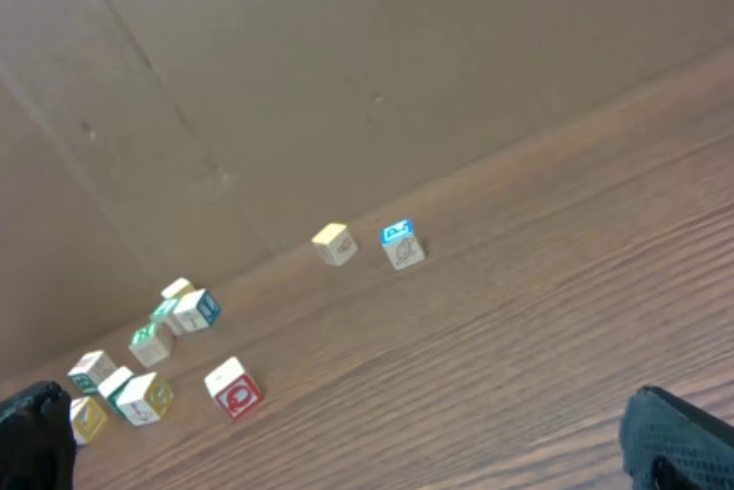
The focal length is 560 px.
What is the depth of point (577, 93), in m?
0.601
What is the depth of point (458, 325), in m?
0.400
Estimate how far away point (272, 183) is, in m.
0.632
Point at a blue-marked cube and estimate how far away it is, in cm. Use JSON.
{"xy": [197, 308], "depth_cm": 57.0}
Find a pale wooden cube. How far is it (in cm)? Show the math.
Position in the image: (147, 396)
Endpoints: (129, 382), (163, 416)
Size in the image = √((163 − 129)² + (416 − 382)²) = 48 px
Physical size ≈ 4.2 cm
Depth = focal length × physical size ÷ size in the image = 560 × 4.2 ÷ 48 = 49.0 cm
